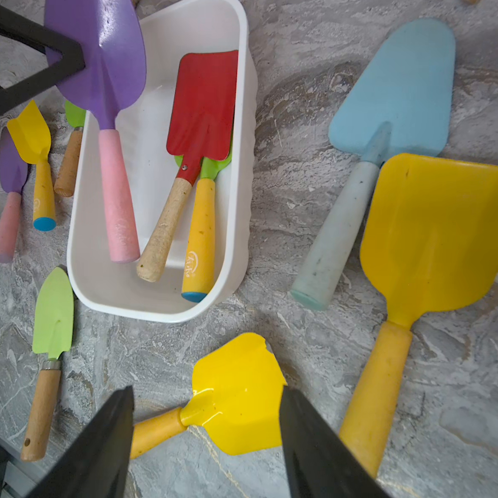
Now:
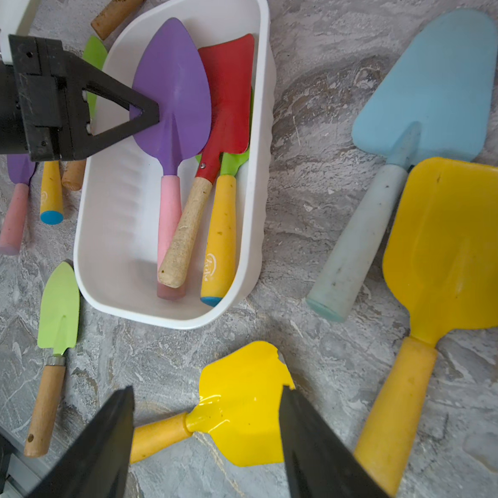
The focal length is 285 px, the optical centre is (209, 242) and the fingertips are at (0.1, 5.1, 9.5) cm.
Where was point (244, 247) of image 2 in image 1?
[228, 244]
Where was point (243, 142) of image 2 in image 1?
[225, 147]
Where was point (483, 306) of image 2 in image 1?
[452, 290]
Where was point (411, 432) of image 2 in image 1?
[391, 410]
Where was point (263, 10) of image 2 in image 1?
[242, 22]
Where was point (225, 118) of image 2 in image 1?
[207, 125]
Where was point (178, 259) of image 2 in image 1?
[157, 255]
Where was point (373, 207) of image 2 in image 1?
[349, 201]
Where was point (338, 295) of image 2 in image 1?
[319, 284]
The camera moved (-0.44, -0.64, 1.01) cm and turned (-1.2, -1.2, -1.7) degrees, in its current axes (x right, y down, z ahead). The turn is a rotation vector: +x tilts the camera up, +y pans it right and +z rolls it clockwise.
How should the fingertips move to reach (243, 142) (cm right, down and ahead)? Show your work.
Match in image 1: (225, 147)
Lens distortion: small
With the camera's turn undone = (225, 147) rotated by (1.2, 1.2, 1.7) degrees = (234, 141)
Shift in x = 234 - 243 = -9 px, too small to triangulate
Depth: about 23.9 cm
Right of the camera: about 2.9 cm
Down from the camera: about -7.8 cm
Offset = (right, down, depth) - fingertips = (2.9, -7.8, 23.9) - (0.1, 5.1, 9.5) = (2.8, -12.9, 14.4) cm
Between the fingers? no
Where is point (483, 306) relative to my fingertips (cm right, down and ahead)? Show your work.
Match in image 1: (452, 290)
Lens distortion: small
With the camera's turn undone = (452, 290) rotated by (1.2, 1.2, 1.7) degrees = (460, 292)
Shift in x = 460 - 483 = -23 px
Pixels from centre = 460 - 209 = 251 px
Depth = (focal length * move right - pixels from centre * move ahead) / shift = (285 * (-0.44) - 251 * 1.01) / (-23) = (-125.4 - 253.51) / (-23) = -378.91 / (-23) = 16.5 cm
Right of the camera: about 16.0 cm
Down from the camera: about 3.5 cm
Offset = (right, down, depth) - fingertips = (16.0, 3.5, 16.5) - (0.1, 5.1, 9.5) = (15.9, -1.6, 7.0) cm
Between the fingers? no
